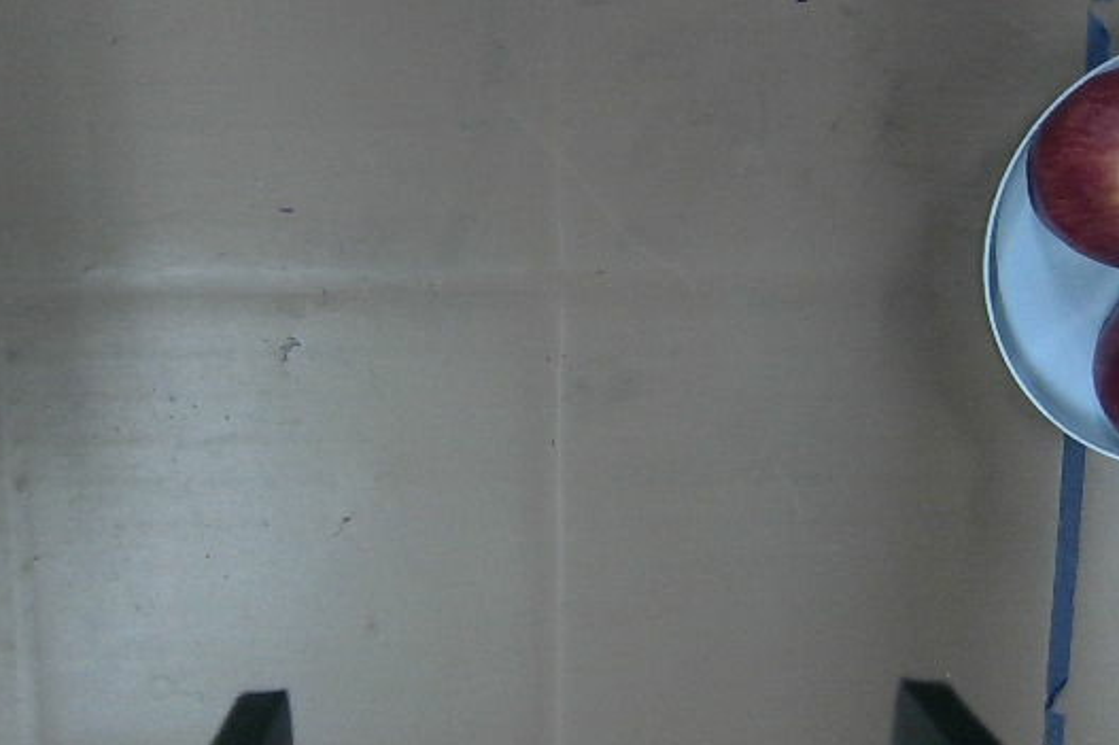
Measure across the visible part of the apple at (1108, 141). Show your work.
Real size ≈ 7.3 cm
Edge pixels: (1108, 71), (1108, 264)
Size in pixels = 264 - 71 = 193 px
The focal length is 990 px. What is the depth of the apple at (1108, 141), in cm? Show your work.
Depth = focal length · real size / size in pixels = 990 · 7.3 / 193 = 37.4 cm
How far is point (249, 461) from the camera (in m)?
0.446
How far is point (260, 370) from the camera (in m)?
0.440
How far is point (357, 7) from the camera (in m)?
0.419
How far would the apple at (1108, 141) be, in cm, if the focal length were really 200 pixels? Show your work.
Depth = focal length · real size / size in pixels = 200 · 7.3 / 193 = 7.6 cm
